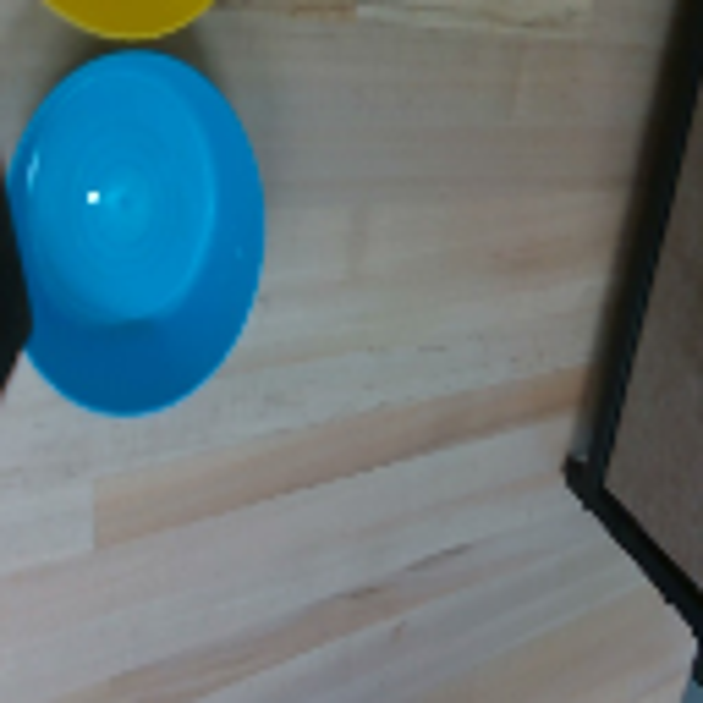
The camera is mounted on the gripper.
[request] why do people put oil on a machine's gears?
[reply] it cuts down friction so the parts wear out more slowly.
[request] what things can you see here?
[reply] a blue bowl, part of something yellow, a wooden surface, a black edge or frame
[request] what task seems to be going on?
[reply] maybe handling bowls, but it's not clear
[request] Straight-line distance, the surface at (233, 332) to the surface at (540, 227)? Tell me briefly.
[reply] Approximately 9.5 inches.
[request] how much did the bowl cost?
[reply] can't tell from the photo
[request] Work out how far the blue bowl located at (134, 233) is from the surface at (458, 74). Tell me briefly.
[reply] Approximately 8.0 inches.
